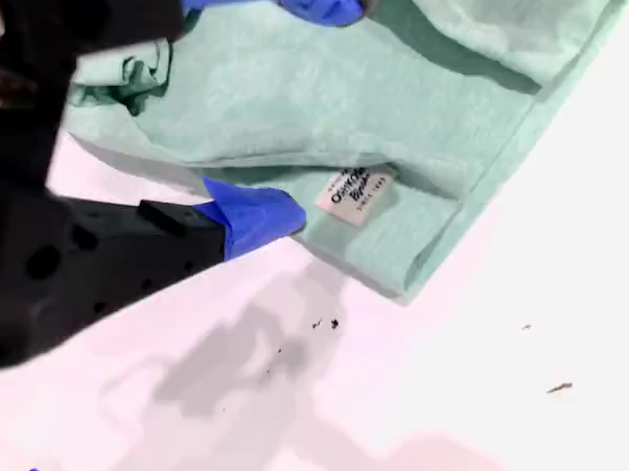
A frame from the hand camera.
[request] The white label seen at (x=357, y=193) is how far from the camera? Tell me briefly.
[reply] Depth: 0.123 metres.
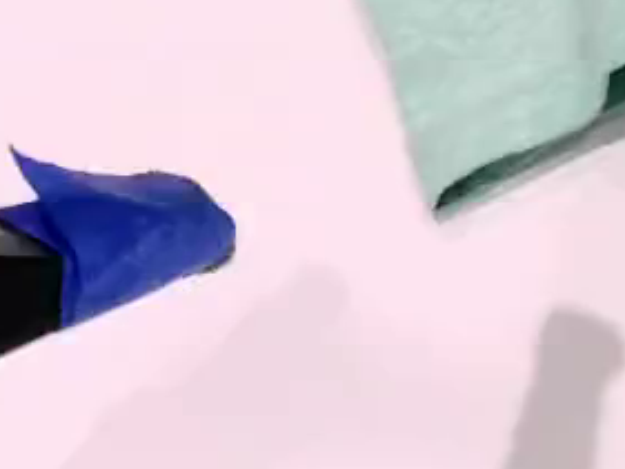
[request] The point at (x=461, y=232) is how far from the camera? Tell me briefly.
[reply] Depth: 0.168 metres.
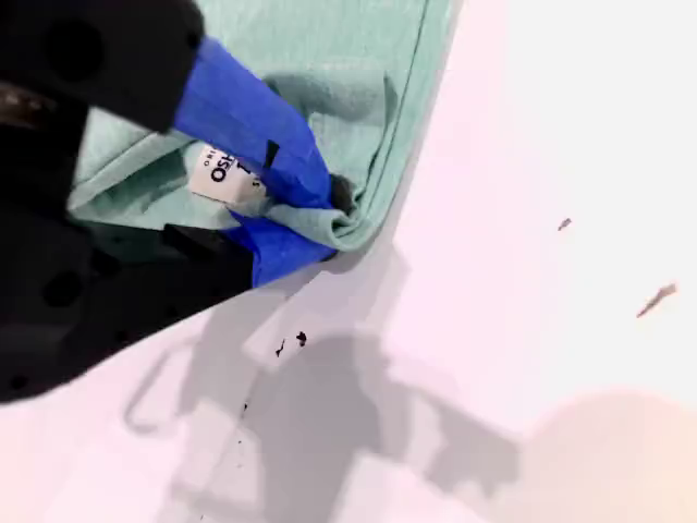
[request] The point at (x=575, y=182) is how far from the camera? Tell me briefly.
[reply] Depth: 0.066 metres.
